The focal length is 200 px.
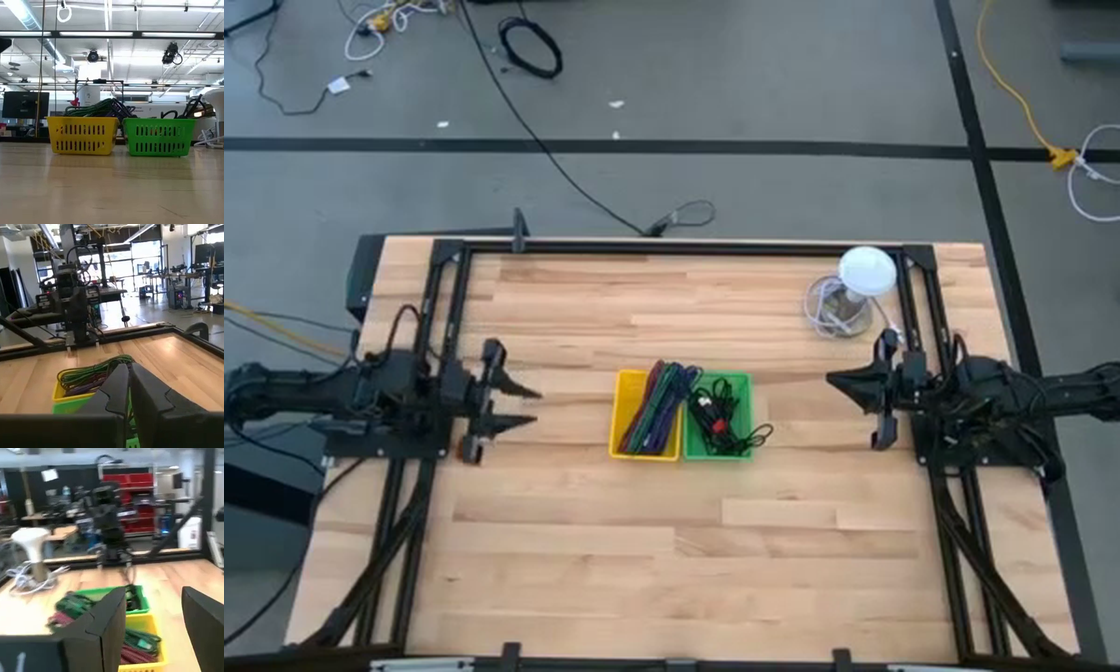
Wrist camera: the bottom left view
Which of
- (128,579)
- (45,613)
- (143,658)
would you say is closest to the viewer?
(143,658)

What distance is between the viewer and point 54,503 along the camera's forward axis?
15.096ft

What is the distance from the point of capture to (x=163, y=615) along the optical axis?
0.426 metres

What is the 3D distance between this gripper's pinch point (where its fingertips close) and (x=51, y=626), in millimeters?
238

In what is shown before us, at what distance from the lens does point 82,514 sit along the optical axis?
607 millimetres

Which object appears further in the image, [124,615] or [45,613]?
[45,613]

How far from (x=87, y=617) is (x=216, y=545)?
0.740m

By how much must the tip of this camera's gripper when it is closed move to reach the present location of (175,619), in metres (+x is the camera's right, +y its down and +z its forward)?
(0.109, 0.105, 0.301)

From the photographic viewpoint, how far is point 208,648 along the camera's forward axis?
7.2 centimetres

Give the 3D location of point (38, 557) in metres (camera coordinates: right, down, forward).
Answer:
(-0.215, -0.008, 0.630)

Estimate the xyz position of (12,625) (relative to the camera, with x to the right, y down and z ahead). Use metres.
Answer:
(-0.211, 0.141, 0.456)

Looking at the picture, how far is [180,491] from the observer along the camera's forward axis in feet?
12.805

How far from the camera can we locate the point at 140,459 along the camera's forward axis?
4.265 m

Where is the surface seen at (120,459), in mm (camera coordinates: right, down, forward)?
(186, -2143, 4281)

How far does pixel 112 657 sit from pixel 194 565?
27.43 inches

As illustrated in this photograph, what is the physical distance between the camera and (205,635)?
7.4 centimetres

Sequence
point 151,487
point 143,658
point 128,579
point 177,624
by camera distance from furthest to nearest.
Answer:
point 151,487 → point 128,579 → point 177,624 → point 143,658

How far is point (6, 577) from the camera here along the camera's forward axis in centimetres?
71.9

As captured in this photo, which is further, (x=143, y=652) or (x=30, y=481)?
(x=30, y=481)

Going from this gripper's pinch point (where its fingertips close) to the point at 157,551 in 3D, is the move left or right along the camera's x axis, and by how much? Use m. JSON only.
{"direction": "right", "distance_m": 0.150}

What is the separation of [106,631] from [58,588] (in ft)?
1.919

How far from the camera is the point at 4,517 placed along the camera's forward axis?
91.45 inches

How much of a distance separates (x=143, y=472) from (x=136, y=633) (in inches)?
170.34

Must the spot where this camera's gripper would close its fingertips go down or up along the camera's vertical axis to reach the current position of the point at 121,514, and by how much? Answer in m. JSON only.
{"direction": "up", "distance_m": 0.150}

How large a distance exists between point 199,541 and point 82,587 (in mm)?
482

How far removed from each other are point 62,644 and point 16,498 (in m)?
4.905

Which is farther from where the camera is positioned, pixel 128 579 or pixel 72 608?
pixel 128 579
